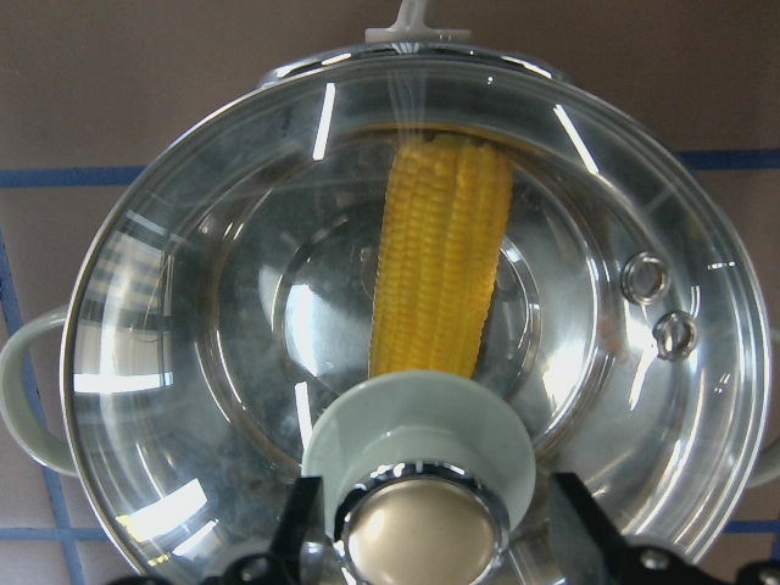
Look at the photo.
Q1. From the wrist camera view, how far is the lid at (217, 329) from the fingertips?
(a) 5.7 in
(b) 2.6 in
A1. a

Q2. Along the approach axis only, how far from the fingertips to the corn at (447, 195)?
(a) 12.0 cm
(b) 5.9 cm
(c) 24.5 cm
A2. b

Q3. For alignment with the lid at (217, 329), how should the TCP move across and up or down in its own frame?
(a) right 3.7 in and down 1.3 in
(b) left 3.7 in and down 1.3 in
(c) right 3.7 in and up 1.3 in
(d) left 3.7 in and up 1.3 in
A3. d

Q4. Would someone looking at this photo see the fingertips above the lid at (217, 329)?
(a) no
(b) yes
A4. a

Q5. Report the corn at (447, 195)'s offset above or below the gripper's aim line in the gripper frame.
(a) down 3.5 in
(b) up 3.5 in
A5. b

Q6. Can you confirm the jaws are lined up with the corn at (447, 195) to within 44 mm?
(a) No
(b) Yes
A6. a

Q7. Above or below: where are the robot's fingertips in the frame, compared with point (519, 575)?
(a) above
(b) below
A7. a

